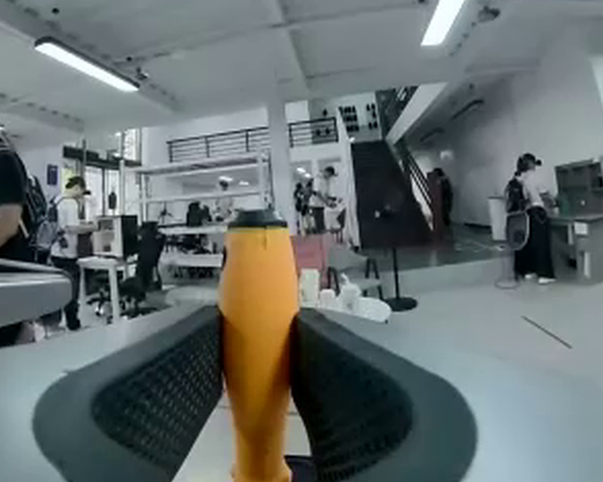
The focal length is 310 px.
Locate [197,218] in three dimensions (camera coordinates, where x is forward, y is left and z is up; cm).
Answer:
(475.7, 162.4, 31.8)

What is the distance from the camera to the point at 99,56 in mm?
2422

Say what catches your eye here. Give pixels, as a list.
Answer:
- screwdriver [259, 353]

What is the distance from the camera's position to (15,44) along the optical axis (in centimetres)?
181.0

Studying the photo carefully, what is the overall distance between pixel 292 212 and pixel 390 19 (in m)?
2.501

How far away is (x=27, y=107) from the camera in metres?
3.280

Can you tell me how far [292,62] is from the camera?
288.0 cm

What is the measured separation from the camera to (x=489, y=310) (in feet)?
9.536

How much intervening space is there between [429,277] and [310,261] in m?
1.457

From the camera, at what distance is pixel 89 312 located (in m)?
3.598

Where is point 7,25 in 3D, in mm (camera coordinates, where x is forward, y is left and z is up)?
(1349, 2225, 1504)

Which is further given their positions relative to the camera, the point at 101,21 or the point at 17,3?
the point at 101,21

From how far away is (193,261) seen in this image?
3.799m

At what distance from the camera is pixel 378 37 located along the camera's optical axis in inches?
111.37

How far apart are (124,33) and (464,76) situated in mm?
4112

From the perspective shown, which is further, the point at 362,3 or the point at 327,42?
the point at 327,42

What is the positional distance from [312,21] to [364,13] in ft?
1.411

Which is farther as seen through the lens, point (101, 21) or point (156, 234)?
point (156, 234)
